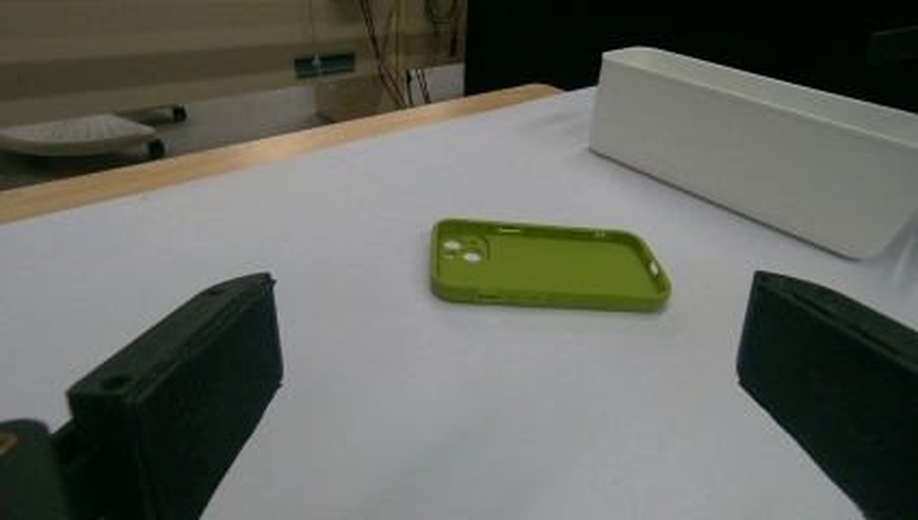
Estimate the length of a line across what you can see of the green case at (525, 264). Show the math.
Physical span ≈ 15.4 cm
Endpoints: (432, 259), (663, 273)
Apparent span = √((663 - 432)² + (273 - 259)²) = 231 px
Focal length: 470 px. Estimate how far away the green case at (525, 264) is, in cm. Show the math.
Distance = focal length × physical span / apparent span = 470 × 15.4 / 231 = 31.3 cm
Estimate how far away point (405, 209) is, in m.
0.365
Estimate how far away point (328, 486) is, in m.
0.186
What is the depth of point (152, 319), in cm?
24.9
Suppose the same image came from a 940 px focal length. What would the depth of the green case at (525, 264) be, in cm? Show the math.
Distance = focal length × physical span / apparent span = 940 × 15.4 / 231 = 62.7 cm
